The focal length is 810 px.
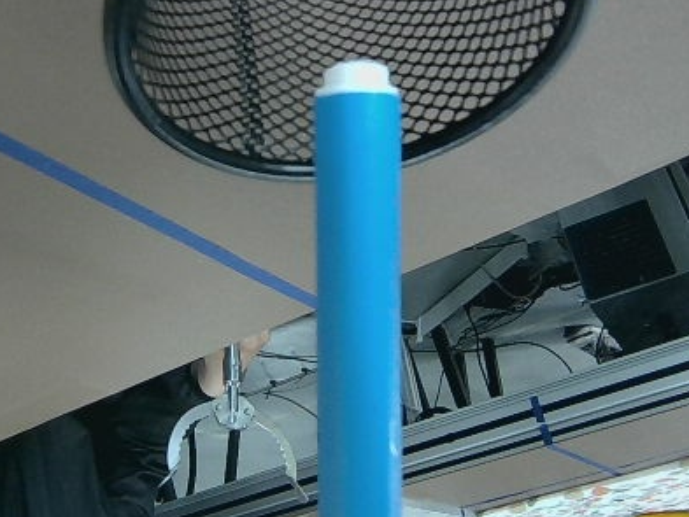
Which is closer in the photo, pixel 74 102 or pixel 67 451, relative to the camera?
pixel 74 102

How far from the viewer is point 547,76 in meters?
0.167

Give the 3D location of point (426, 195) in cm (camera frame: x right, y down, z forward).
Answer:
(3.9, -3.0, 38.6)

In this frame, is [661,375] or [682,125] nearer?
[682,125]

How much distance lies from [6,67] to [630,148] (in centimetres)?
27.0

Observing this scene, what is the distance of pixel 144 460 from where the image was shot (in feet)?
3.735

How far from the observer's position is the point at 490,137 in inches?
13.81

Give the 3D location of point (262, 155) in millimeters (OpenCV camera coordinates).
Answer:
(-18, -23, 180)

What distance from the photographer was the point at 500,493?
1251mm

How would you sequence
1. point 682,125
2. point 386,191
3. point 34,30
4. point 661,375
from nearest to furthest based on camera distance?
point 386,191
point 34,30
point 682,125
point 661,375

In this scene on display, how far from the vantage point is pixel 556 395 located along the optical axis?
102.3 cm

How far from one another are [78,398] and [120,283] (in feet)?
0.568

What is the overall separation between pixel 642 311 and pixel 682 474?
0.325 meters

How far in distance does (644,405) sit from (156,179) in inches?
31.29

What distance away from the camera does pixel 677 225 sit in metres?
1.464

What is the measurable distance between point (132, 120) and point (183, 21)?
5.24 inches

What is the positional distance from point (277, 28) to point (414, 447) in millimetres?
965

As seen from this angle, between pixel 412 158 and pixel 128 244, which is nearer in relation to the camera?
pixel 412 158

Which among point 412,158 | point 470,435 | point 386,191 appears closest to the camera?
point 386,191

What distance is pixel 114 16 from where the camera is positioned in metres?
0.133

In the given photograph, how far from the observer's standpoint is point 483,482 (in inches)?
46.04

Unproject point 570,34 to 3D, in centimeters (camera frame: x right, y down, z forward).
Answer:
(4.3, -4.3, 15.6)

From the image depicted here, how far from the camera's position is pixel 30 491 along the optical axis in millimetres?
1035
